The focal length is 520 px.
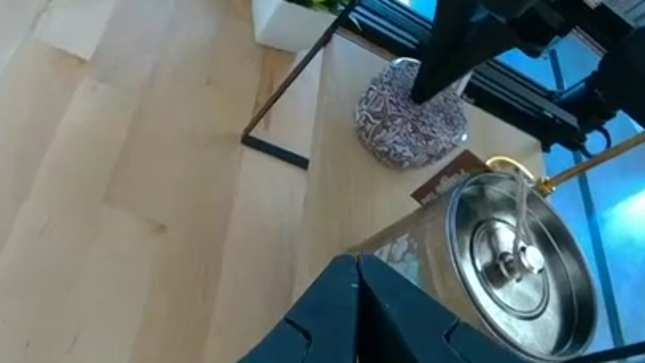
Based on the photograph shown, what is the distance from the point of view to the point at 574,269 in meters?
0.22

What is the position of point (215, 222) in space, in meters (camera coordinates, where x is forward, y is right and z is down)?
(0.405, -0.085, 0.032)

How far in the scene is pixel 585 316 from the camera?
207mm

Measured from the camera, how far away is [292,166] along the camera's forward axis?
47.2 cm

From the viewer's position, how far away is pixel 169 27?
470mm

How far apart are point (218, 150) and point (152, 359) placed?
0.587ft

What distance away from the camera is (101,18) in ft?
1.43

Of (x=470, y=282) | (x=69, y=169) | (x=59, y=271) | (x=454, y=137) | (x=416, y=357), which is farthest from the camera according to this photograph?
(x=69, y=169)

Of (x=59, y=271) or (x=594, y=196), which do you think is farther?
(x=594, y=196)

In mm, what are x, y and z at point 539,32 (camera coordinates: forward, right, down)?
(243, 101, -69)

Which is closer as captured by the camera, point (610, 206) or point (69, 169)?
point (69, 169)

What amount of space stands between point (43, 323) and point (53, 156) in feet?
0.39

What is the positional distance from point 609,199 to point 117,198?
8.281 feet

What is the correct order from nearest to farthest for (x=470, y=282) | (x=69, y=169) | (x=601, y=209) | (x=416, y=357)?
(x=416, y=357), (x=470, y=282), (x=69, y=169), (x=601, y=209)

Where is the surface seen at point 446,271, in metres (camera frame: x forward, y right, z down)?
(0.185, 0.044, 0.032)

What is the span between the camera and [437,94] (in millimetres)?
310

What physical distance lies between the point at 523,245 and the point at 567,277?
3.2 cm

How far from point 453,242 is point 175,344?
0.23 m

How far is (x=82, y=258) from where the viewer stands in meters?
0.34

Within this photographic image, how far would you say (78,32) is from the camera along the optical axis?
0.42 metres

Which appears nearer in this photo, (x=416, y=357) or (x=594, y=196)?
(x=416, y=357)

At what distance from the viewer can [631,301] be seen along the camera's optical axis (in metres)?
2.14

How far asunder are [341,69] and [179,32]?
0.21 m
